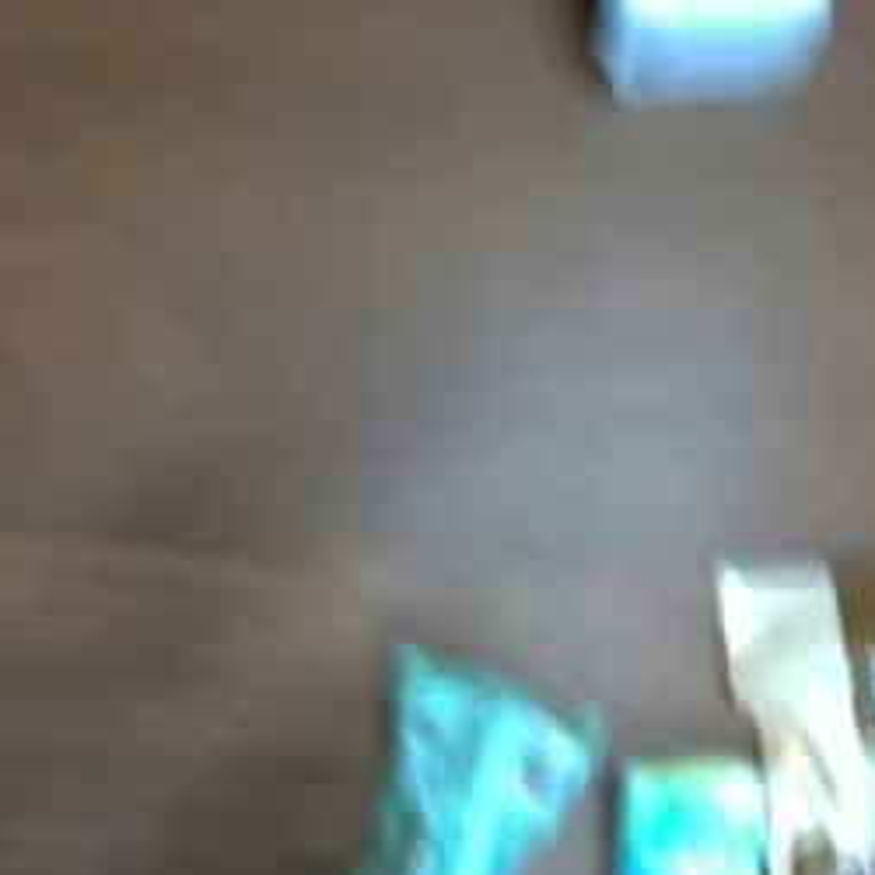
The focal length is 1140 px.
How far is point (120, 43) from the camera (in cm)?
48.4
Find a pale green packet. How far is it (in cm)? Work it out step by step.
Pixel: (495, 761)
Opposite edges: (390, 771), (569, 805)
Size in the image = √((569 − 390)² + (805 − 771)²) = 182 px
Physical size ≈ 6.8 cm
Distance from the camera = focal length × physical size / size in the image = 1140 × 6.8 / 182 = 42.6 cm
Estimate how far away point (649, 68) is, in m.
0.482
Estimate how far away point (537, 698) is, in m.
0.433
